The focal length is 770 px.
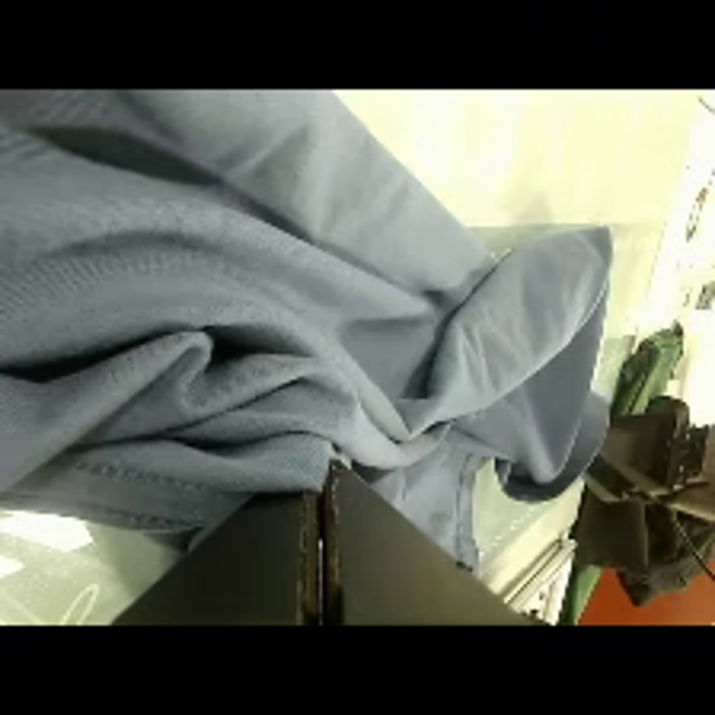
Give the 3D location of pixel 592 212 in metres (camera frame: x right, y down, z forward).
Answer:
(0.182, -0.111, 0.540)

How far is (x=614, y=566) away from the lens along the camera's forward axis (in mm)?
891

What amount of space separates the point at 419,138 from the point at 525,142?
4.45 inches

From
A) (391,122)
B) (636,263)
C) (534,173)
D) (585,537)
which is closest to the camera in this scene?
(391,122)

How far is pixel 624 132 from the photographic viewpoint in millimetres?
546

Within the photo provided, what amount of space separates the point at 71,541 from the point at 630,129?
49.3cm

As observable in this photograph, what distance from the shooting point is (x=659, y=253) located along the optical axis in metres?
0.74

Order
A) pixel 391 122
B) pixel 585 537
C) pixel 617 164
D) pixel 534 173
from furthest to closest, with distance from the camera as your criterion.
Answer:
pixel 585 537, pixel 617 164, pixel 534 173, pixel 391 122

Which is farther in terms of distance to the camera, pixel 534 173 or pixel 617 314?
pixel 617 314

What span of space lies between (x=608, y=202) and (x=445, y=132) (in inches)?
10.51

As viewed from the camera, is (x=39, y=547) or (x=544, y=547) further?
(x=544, y=547)

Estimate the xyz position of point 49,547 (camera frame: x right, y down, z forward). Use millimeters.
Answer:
(-82, 52, 223)

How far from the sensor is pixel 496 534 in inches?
22.77

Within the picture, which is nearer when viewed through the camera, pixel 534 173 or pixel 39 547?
pixel 39 547

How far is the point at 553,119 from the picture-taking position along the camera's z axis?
439mm

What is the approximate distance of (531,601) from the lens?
0.73 metres

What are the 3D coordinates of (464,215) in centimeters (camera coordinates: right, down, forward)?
(6.6, -7.7, 38.4)

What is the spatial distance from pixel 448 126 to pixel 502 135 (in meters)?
0.06

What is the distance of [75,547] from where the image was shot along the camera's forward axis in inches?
9.08

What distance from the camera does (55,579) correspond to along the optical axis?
0.751 feet

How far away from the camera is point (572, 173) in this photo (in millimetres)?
488

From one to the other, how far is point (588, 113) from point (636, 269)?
250 mm

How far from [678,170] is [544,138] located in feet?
1.11
